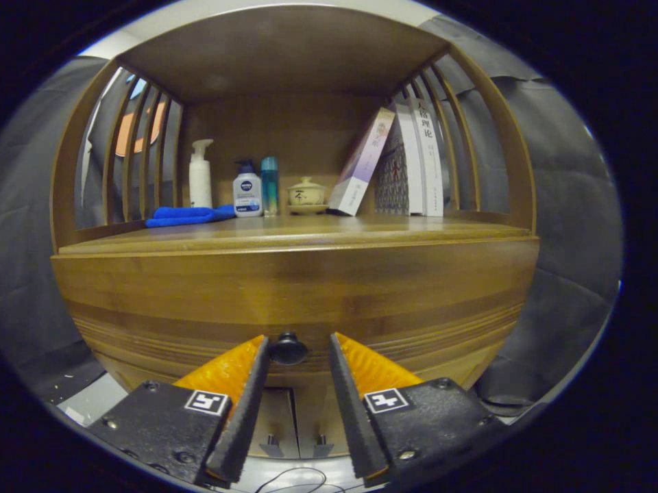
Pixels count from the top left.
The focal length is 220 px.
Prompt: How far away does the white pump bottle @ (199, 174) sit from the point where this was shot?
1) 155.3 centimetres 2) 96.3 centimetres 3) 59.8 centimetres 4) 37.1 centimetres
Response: 4) 37.1 centimetres

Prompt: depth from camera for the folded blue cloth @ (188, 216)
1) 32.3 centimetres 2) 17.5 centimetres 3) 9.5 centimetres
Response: 1) 32.3 centimetres

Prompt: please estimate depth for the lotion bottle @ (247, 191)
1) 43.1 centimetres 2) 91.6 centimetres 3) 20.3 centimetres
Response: 1) 43.1 centimetres

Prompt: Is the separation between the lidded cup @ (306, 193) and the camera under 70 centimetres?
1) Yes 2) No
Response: 1) Yes

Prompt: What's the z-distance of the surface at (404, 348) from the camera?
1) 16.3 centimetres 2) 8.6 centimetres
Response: 1) 16.3 centimetres

